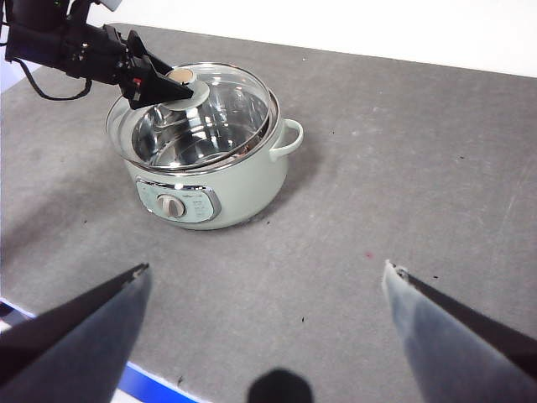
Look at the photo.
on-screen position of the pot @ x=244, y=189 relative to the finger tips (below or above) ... above
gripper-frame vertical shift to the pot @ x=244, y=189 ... 100 millimetres down
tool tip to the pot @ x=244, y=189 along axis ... 371 millimetres
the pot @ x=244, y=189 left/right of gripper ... left
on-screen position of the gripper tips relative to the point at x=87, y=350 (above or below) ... above
